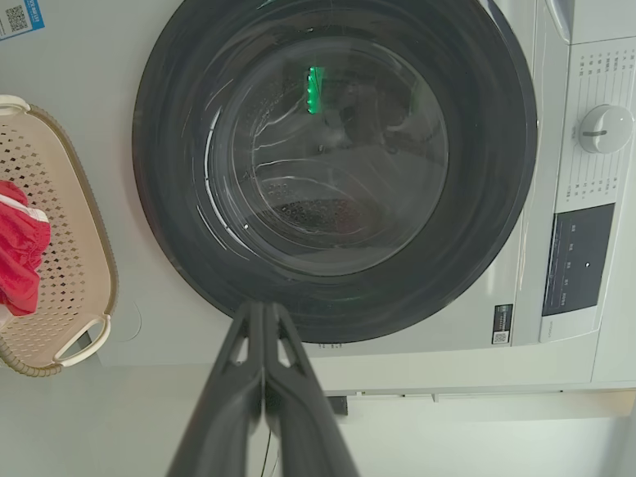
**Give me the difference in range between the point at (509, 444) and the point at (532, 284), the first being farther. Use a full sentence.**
How much farther the point at (509, 444) is than the point at (532, 284) from the camera: 213.6 cm.

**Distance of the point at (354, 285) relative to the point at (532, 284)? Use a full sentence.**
As the crow flies, the point at (532, 284) to the point at (354, 285) is 25.0 cm.

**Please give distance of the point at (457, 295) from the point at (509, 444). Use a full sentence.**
The point at (457, 295) and the point at (509, 444) are 280.1 cm apart.

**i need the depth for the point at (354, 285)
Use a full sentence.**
The distance between the camera and the point at (354, 285) comes out to 53.6 cm.

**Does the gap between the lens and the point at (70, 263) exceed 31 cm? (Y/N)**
Y.

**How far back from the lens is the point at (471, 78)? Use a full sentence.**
The camera sees the point at (471, 78) at a depth of 45.2 cm.

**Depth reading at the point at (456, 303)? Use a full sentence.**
The point at (456, 303) lies at roughly 57.1 cm from the camera.

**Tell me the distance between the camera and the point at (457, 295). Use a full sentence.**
In this image, the depth of the point at (457, 295) is roughly 52.4 cm.

